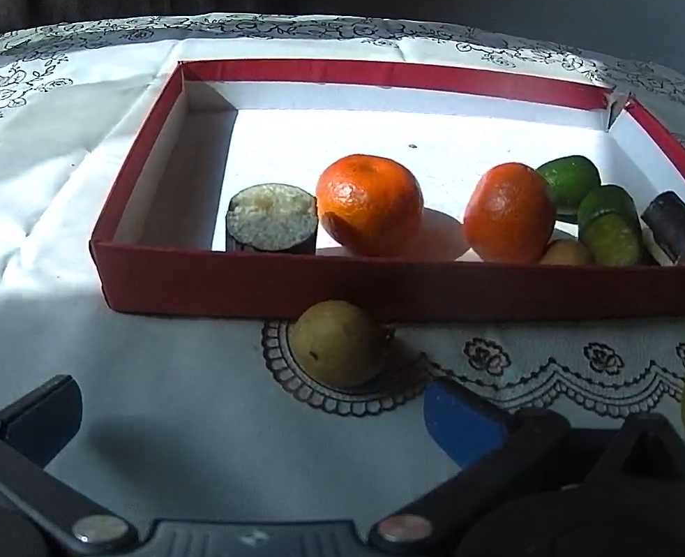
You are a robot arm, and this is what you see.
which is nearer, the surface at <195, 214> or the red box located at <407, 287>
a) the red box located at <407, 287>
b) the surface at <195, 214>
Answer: a) the red box located at <407, 287>
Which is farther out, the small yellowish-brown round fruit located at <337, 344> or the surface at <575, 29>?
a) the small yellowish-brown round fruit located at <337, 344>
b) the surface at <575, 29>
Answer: b) the surface at <575, 29>
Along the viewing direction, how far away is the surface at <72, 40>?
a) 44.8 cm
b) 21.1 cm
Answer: a) 44.8 cm
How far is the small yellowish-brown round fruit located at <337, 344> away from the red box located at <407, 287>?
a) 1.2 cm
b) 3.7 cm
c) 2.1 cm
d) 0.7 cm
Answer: b) 3.7 cm
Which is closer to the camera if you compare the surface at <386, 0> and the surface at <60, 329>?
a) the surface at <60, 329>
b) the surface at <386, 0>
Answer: a) the surface at <60, 329>
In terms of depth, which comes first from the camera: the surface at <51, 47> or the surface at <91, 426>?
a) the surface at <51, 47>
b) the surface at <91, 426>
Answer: b) the surface at <91, 426>
